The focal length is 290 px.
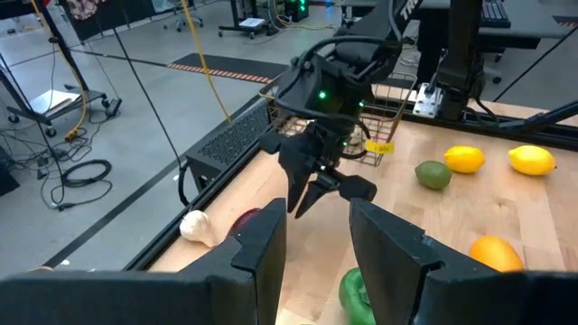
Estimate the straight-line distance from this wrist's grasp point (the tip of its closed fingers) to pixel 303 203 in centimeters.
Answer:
33.2

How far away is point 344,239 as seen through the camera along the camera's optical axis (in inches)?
17.92

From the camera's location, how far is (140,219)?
1.631 meters

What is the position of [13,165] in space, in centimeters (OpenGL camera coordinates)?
(-199.0, -0.1, -207.1)

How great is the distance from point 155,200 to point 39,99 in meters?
1.717

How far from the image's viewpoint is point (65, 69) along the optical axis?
3.239m

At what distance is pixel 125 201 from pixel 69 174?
0.597 meters

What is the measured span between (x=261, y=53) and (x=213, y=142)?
2.767m

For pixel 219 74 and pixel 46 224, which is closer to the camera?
pixel 46 224

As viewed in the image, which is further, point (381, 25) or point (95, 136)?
point (95, 136)

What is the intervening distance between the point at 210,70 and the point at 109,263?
2406 mm

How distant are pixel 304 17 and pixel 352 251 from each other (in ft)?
16.440

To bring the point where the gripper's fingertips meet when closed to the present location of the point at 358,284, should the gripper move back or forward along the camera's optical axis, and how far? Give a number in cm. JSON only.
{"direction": "forward", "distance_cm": 21.0}

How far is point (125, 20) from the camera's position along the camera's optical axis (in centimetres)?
468.7

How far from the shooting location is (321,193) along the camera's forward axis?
0.418 metres

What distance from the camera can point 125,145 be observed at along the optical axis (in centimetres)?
223.2

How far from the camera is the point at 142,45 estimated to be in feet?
13.778

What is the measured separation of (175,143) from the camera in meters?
2.220

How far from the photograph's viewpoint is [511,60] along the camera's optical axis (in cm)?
306.6

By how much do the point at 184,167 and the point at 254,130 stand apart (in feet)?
1.531

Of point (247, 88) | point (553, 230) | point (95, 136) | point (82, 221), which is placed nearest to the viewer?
point (553, 230)

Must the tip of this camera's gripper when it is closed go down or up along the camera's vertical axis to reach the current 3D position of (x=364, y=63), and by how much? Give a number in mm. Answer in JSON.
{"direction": "up", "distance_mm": 147}

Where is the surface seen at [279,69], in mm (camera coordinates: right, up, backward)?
(-130, 1047, -3203)

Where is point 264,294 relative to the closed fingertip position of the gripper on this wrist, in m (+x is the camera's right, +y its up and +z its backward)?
(-0.017, -0.012, 0.040)

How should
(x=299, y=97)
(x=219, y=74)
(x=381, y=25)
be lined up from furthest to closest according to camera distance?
1. (x=219, y=74)
2. (x=381, y=25)
3. (x=299, y=97)

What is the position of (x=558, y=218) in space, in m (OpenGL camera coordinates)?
(0.428, -0.084, -0.463)
